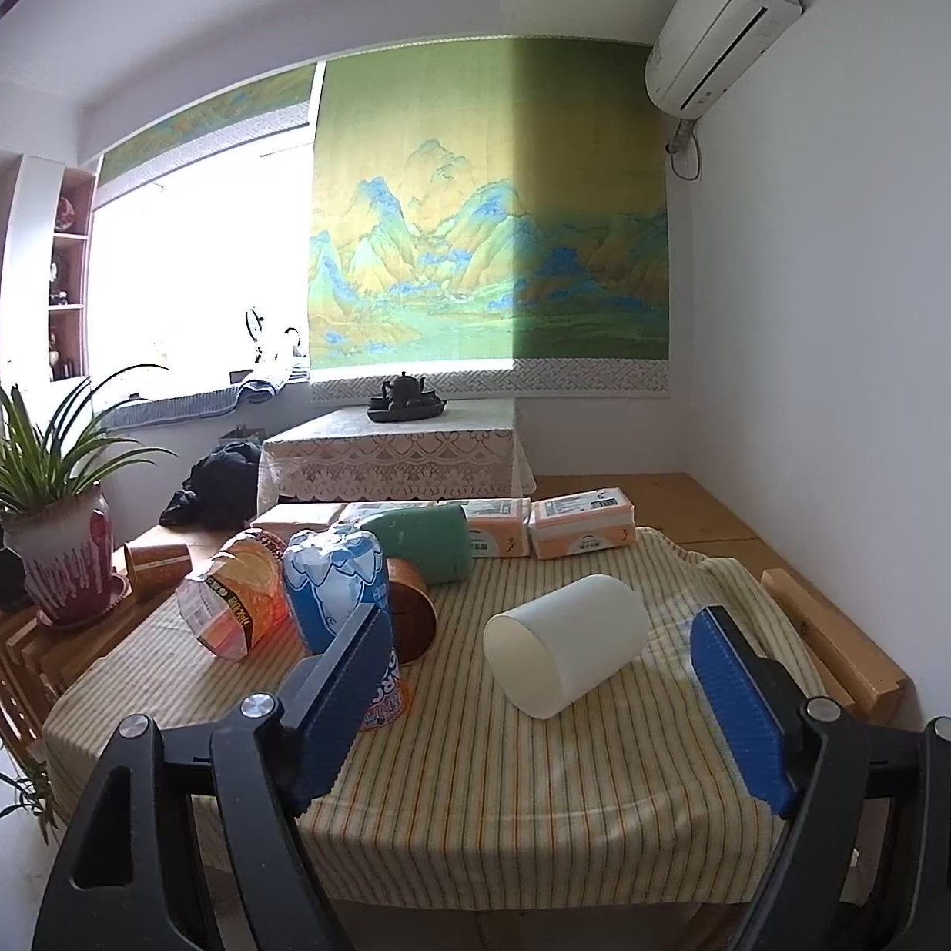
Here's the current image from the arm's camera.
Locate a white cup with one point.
(565, 643)

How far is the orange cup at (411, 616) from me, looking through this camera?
about 34.5 centimeters

